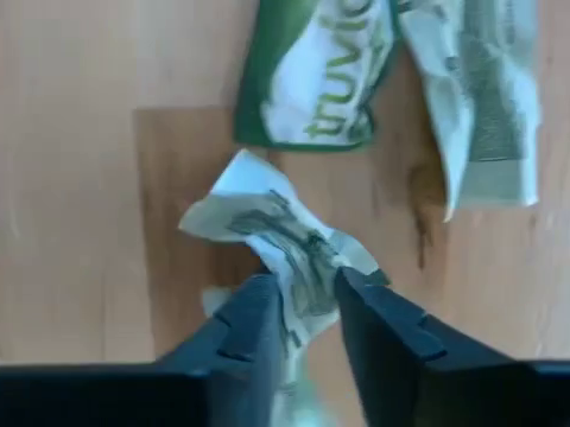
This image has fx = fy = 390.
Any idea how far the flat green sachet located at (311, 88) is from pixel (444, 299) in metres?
0.07
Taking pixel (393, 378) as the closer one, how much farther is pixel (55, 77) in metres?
0.03
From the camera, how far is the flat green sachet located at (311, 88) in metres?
0.10
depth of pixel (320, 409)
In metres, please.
0.12
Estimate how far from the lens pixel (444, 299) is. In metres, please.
0.12
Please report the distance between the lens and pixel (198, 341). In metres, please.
0.07
